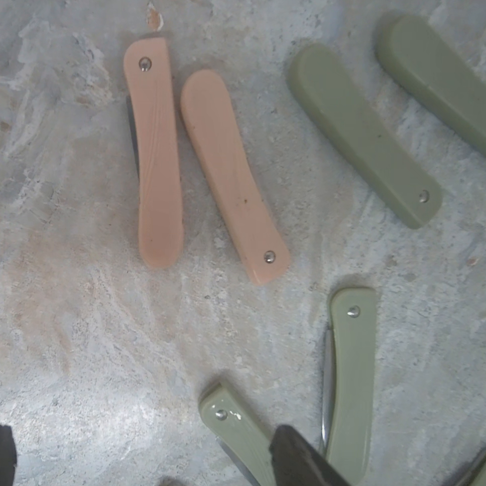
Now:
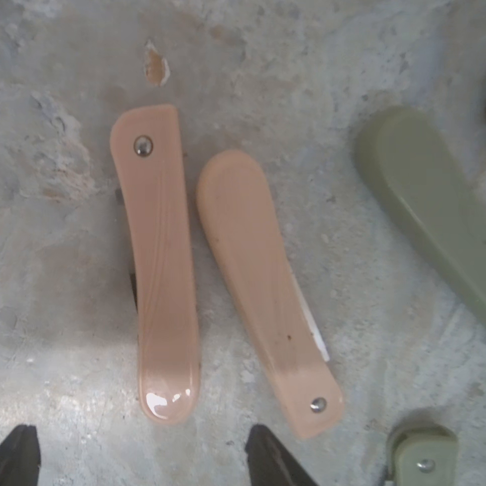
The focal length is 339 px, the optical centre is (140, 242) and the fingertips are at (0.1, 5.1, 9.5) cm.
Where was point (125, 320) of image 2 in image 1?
[130, 195]
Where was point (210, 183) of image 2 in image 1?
[189, 88]
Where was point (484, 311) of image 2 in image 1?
[386, 193]
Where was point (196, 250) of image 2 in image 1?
[181, 142]
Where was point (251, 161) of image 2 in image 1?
[218, 77]
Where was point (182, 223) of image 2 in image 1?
[170, 118]
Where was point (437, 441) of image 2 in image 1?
[360, 290]
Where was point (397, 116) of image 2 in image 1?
[312, 48]
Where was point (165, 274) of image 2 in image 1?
[159, 151]
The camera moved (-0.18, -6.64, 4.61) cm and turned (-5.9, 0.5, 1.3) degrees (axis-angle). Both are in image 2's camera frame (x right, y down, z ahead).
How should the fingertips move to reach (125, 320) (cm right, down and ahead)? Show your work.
Match in image 1: (130, 195)
Lens distortion: small
Corrected for the turn = (130, 195) rotated by (5.9, -0.5, -1.3) degrees = (125, 159)
Shift in y = 159 - 320 = -161 px
Pixels from centre = 159 - 242 = -83 px
Depth = (focal length × move down - pixels from centre × move ahead) / shift = (339 × (-6.64) - (-83) × 4.61) / (-161) = (-2250.96 - (-382.63)) / (-161) = -1868.33 / (-161) = 11.6 cm
Right of the camera ≈ -0.5 cm
Down from the camera ≈ 2.5 cm
From the fingertips = (right, down, depth) - fingertips = (-0.5, 2.5, 11.6) - (0.1, 5.1, 9.5) = (-0.6, -2.6, 2.1) cm
Would the fingertips close on that exact spot? no
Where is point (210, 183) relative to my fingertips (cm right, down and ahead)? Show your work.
Match in image 1: (189, 88)
Lens distortion: small, but non-square pixels can throw off triangulation
Depth ≈ 10.6 cm
Right of the camera = (x - centre x) × depth / focal length = (210 - 140) × 10.6 / 339 = 2.2 cm
Down from the camera = (y - centre y) × depth / focal length = (183 - 242) × 10.6 / 339 = -1.8 cm
From the fingertips = (right, down, depth) - fingertips = (2.2, -1.8, 10.6) - (0.1, 5.1, 9.5) = (2.1, -6.9, 1.1) cm
Would the fingertips close on that exact spot? no
